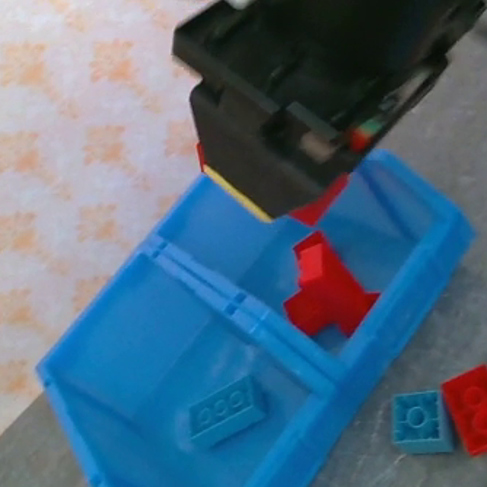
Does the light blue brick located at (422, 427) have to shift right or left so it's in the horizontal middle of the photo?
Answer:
left
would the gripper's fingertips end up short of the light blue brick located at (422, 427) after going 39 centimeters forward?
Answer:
No
